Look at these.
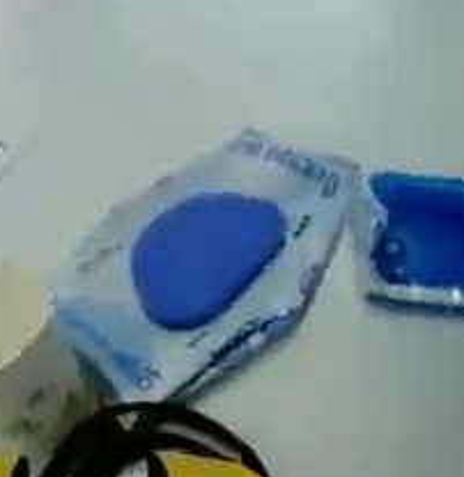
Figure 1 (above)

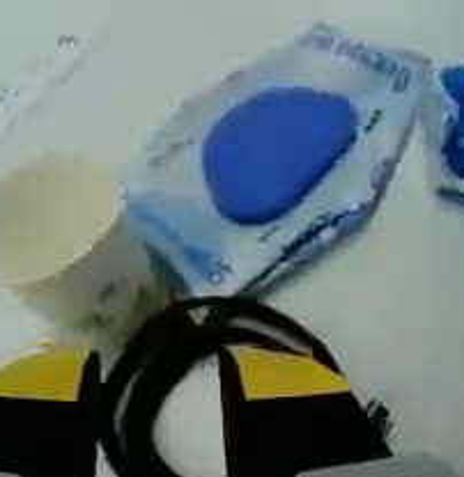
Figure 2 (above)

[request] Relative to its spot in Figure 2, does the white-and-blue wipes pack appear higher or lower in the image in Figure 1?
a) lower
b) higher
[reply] a) lower
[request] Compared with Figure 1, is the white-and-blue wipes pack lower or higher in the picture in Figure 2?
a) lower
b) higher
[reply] b) higher
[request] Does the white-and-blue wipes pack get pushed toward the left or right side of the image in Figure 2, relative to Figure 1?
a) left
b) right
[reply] b) right
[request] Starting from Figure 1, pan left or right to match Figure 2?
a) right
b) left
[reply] b) left
